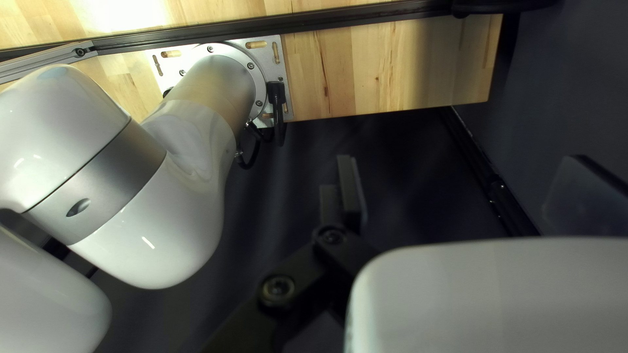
Query: What's the depth to the spot at pixel (596, 63) (millimetres)? Digits only.
Result: 397
Query: What depth would a depth sensor at the camera report for the spot at pixel (320, 140) (millimetres)? Digits only.
Result: 872
Query: Do you think the spot at pixel (522, 261) or the spot at pixel (210, 125) is closer to the camera?
Result: spot at pixel (522, 261)
Query: Report the depth value at the spot at pixel (572, 279). [millimetres] Digits only.
Result: 69
